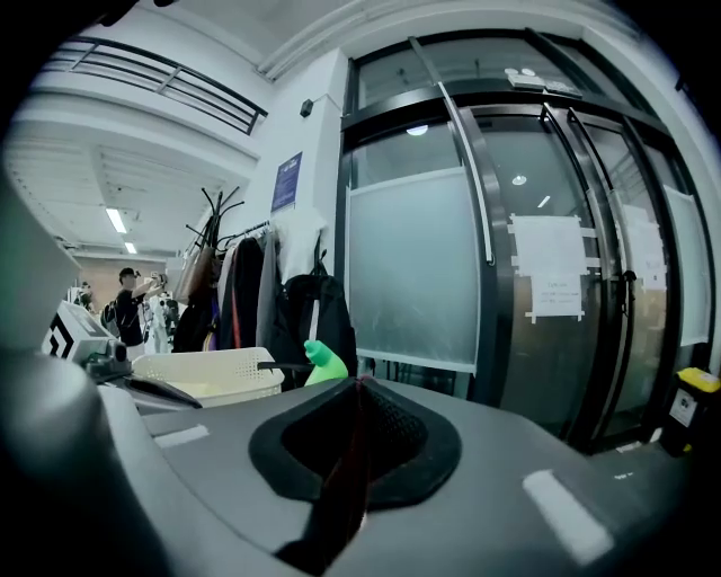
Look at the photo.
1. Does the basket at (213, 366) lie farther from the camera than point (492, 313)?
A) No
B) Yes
A
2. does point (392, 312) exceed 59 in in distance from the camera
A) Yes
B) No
B
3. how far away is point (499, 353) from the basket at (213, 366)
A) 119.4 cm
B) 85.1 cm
A
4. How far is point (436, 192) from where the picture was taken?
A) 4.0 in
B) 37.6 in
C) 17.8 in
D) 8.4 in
B
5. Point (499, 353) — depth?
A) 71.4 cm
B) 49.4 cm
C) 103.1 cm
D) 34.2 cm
A
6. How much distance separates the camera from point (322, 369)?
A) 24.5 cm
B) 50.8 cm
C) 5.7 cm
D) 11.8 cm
A
